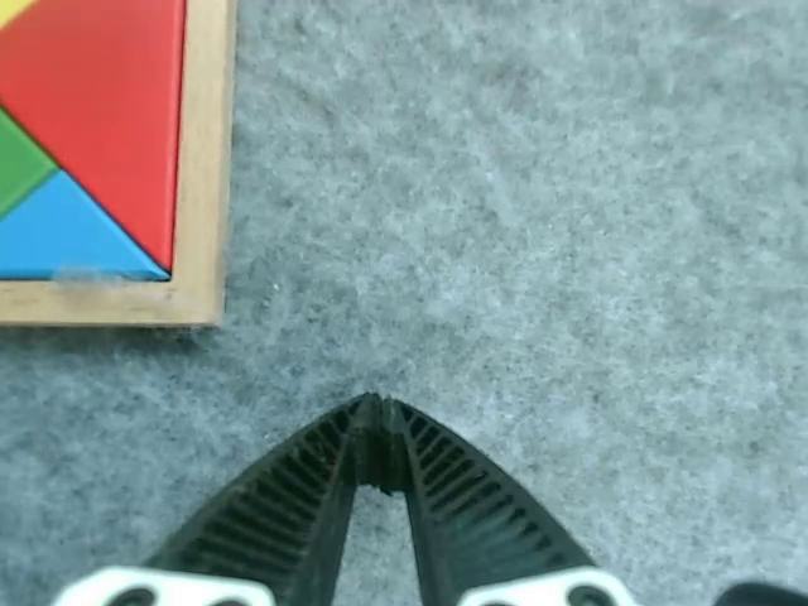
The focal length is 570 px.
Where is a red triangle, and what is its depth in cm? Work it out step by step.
Pixel: (91, 68)
Opposite edges: (24, 127), (177, 134)
Size in pixels = sqrt((177 - 24)**2 + (134 - 127)**2) = 153 px
Real size ~ 3.3 cm
Distance = focal length * real size / size in pixels = 570 * 3.3 / 153 = 12.3 cm
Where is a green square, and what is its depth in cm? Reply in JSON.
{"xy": [27, 164], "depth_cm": 12.5}
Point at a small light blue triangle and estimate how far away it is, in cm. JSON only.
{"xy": [57, 234], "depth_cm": 12.4}
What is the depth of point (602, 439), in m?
0.137
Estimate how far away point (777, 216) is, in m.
0.150
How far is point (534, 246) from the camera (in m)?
0.142
